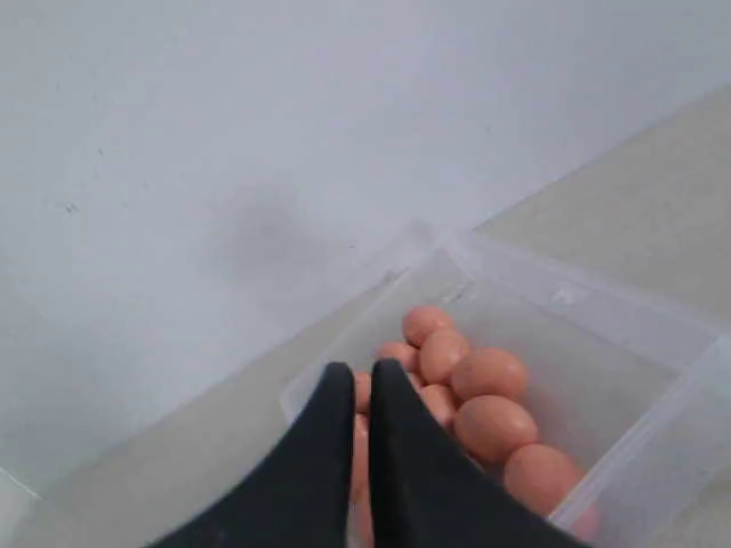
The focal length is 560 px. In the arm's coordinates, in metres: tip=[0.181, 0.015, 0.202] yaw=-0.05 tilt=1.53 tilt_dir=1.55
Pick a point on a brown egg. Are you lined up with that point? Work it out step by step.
Brown egg: pixel (493, 427)
Spot straight below the gripper: below the image
Gap right in the image ~ -0.044 m
Gap up in the image ~ 0.185 m
Image right, in the arm's axes = (cos(yaw), sin(yaw)) = (cos(-0.05), sin(-0.05)) = (0.999, -0.050)
Image up, in the arm's axes = (-sin(yaw), cos(yaw)) = (0.050, 0.999)
Move = gap right * image right + gap up * image up = -0.044 * (0.999, -0.050) + 0.185 * (0.050, 0.999) = (-0.035, 0.187) m
Target = tip + move = (0.181, 0.015) + (-0.035, 0.187) = (0.146, 0.202) m
Length of the move = sqrt((-0.035)**2 + 0.187**2) = 0.190 m
Lined up (within 0.02 m)? 0.190 >= 0.02, so no
